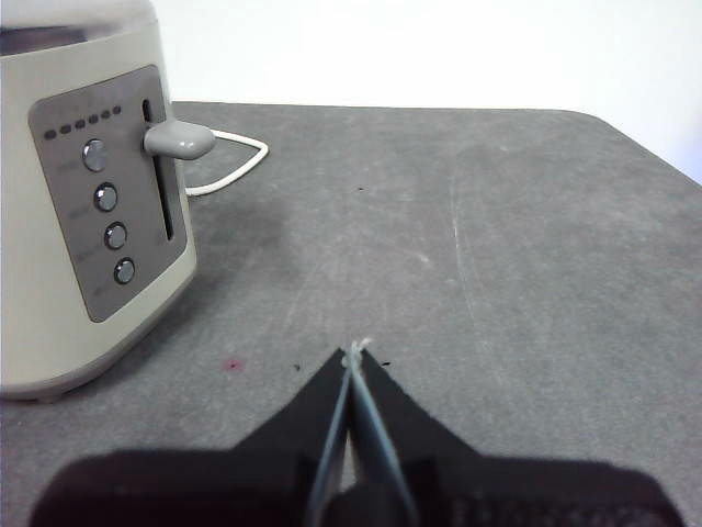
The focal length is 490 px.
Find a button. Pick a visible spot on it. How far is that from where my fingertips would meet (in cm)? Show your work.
Where the fingertips would meet: at (359, 357), depth ≈ 13.4 cm
Button: at (95, 156), depth ≈ 22.1 cm
Ahead = object depth - fingertip depth = 22.1 - 13.4 = 8.7 cm
Right of the fingertips ≈ -11.7 cm
Down from the fingertips ≈ -7.3 cm
Distance = sqrt(ahead^2 + right^2 + down^2) = sqrt(8.7^2 + (-11.7)^2 + (-7.3)^2) = 16.3 cm
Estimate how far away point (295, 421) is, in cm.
8.9
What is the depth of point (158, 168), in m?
0.27
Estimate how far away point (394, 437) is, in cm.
8.5
